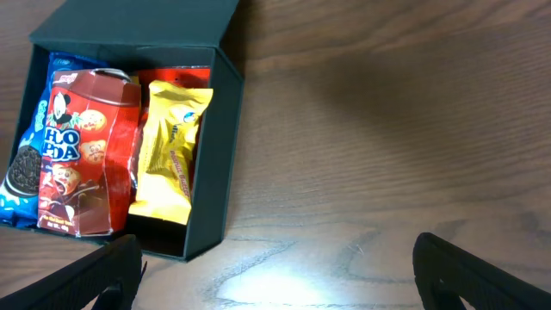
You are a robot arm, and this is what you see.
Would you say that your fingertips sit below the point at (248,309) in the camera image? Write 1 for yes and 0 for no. 0.
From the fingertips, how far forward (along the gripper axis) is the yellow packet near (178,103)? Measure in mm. 157 millimeters.
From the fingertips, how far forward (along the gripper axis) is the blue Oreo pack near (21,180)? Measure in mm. 139 millimeters.
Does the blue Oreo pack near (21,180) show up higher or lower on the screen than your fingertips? Higher.
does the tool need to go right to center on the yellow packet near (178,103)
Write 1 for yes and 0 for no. 0
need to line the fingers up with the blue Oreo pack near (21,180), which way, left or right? Left.
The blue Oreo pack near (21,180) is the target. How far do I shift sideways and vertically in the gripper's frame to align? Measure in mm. Left 223 millimeters; down 52 millimeters.
